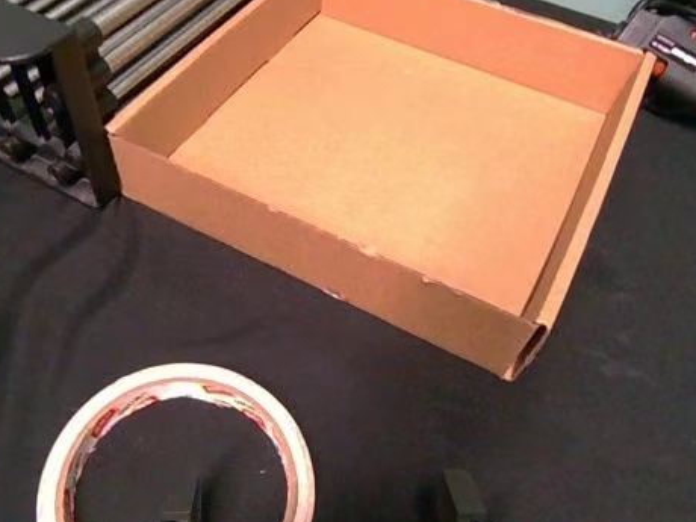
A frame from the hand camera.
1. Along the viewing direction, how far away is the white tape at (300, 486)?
About 198 mm
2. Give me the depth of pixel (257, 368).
About 232 mm
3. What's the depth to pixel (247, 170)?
About 301 mm
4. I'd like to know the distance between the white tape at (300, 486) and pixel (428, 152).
About 191 mm
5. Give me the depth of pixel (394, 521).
About 200 mm
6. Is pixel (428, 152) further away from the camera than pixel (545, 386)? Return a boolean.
True
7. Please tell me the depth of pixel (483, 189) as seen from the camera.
About 308 mm
